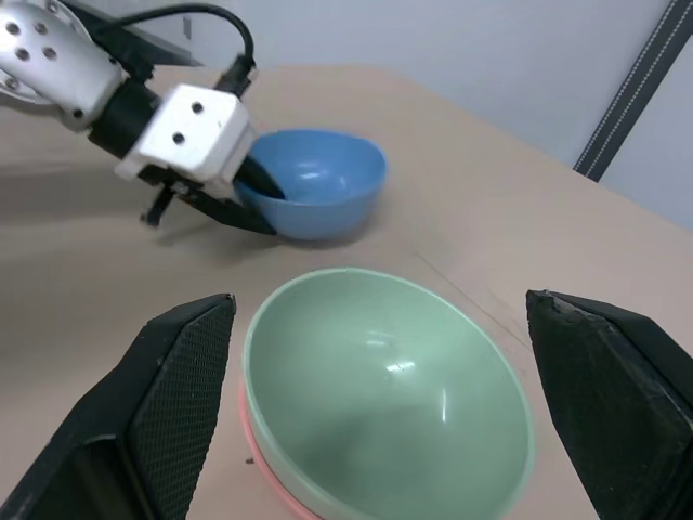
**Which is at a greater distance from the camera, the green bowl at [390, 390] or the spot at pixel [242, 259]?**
the spot at pixel [242, 259]

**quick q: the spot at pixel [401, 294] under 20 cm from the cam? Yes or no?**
no

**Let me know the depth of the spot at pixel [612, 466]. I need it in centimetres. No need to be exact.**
approx. 7 cm

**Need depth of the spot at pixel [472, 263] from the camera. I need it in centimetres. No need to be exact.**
approx. 38 cm

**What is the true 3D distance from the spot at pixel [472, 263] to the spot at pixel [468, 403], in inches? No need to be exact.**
approx. 7 in

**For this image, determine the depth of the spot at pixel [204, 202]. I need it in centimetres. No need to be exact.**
approx. 29 cm

